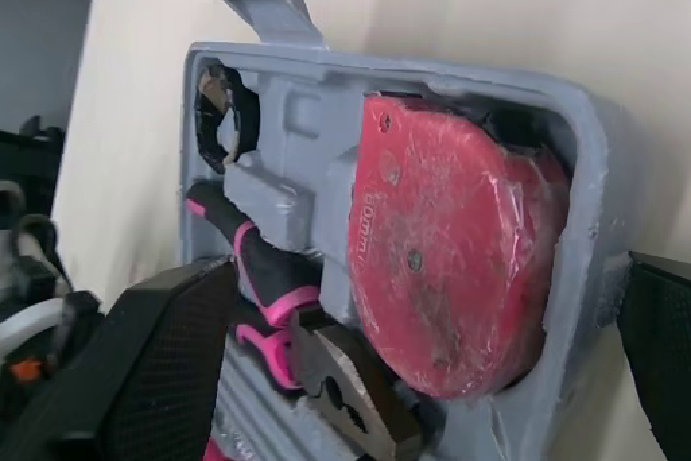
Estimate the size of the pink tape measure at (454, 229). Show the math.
Physical size ~ 5.3 cm
Edge pixels: (430, 396), (471, 120)
Size in the image = sqrt((471 - 430)**2 + (396 - 120)**2) = 279 px
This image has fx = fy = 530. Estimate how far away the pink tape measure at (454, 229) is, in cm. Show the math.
Depth = focal length * physical size / size in the image = 530 * 5.3 / 279 = 10.1 cm
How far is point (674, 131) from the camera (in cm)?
10.2
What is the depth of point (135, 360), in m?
0.06
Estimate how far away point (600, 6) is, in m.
0.12
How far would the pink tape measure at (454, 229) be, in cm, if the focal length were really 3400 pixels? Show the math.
Depth = focal length * physical size / size in the image = 3400 * 5.3 / 279 = 64.6 cm
